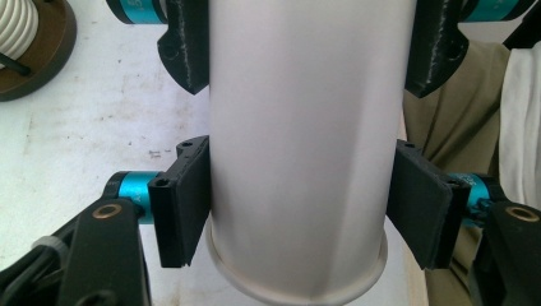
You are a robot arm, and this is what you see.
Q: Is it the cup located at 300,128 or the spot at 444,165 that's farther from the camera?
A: the spot at 444,165
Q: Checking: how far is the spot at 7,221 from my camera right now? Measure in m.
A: about 0.191 m
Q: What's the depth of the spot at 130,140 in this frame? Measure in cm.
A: about 19.9 cm
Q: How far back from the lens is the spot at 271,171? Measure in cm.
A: about 6.6 cm
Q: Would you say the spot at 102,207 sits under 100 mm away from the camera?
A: yes
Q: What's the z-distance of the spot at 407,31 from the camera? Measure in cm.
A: about 6.3 cm
